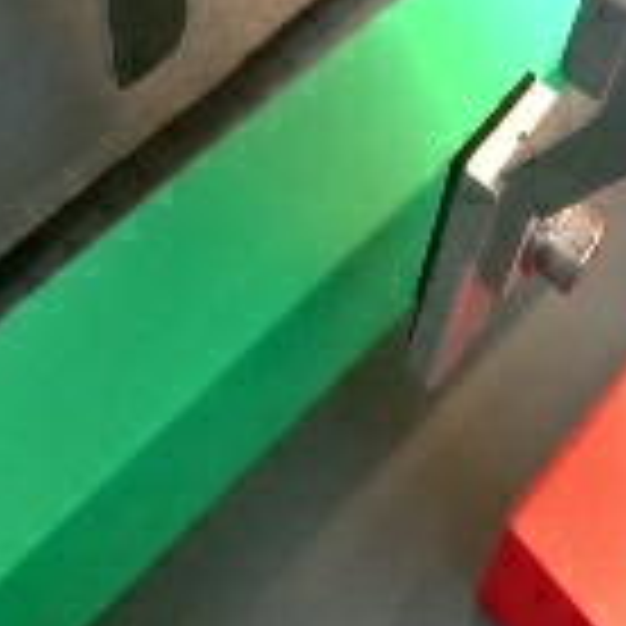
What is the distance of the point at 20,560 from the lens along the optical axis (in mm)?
118

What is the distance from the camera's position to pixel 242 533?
0.160 meters

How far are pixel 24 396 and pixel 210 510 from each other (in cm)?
4.9

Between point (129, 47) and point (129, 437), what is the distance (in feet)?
0.194

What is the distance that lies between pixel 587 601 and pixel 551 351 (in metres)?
0.066

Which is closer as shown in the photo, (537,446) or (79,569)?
(79,569)

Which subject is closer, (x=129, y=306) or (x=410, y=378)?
(x=129, y=306)

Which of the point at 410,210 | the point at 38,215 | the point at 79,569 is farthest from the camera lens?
the point at 38,215

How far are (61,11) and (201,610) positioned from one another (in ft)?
0.406

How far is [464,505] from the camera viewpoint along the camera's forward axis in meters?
0.164

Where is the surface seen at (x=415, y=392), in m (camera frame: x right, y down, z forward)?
(0.024, 0.014, 0.176)

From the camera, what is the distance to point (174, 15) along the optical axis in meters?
0.147

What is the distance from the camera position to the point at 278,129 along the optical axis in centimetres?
16.3

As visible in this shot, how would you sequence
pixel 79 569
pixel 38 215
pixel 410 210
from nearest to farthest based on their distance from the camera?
1. pixel 79 569
2. pixel 410 210
3. pixel 38 215

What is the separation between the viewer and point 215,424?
14.4cm

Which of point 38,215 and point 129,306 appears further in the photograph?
point 38,215

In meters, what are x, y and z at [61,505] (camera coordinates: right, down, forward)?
(-0.045, 0.026, 0.122)

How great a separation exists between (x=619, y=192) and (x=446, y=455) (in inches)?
3.18

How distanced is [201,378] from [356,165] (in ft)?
0.169

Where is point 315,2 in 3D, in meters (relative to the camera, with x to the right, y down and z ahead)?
(0.000, -0.075, 0.230)

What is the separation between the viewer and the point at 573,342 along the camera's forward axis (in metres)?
0.184

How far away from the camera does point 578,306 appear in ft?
0.618

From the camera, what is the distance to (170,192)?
15.4 centimetres
